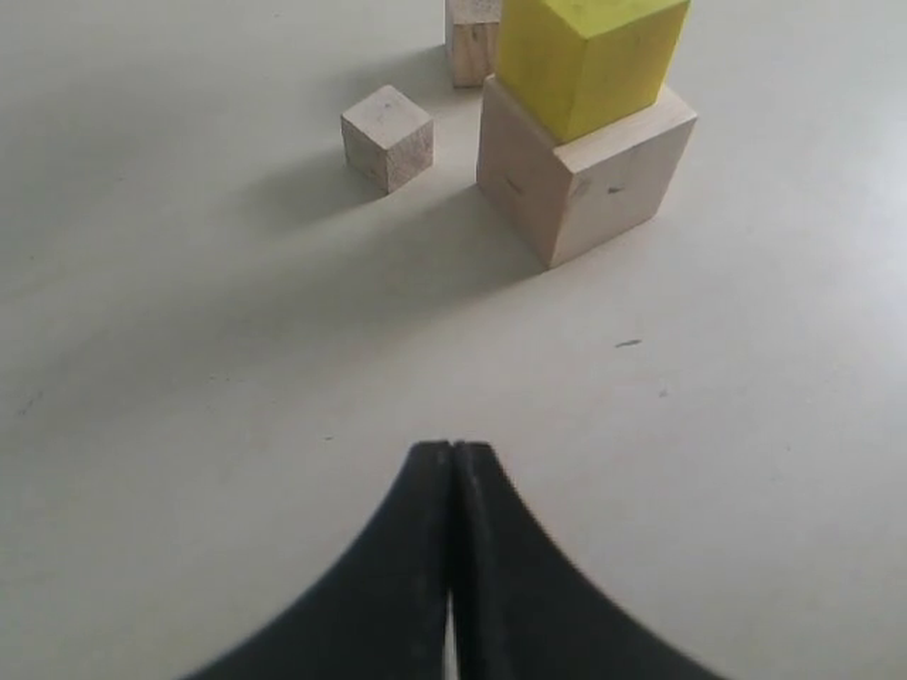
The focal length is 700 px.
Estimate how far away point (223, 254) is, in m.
0.405
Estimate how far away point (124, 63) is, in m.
0.493
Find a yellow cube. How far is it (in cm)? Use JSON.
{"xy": [584, 63], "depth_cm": 30.5}
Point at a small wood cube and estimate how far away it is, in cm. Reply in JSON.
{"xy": [389, 133], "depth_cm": 40.5}
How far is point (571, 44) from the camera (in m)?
0.304
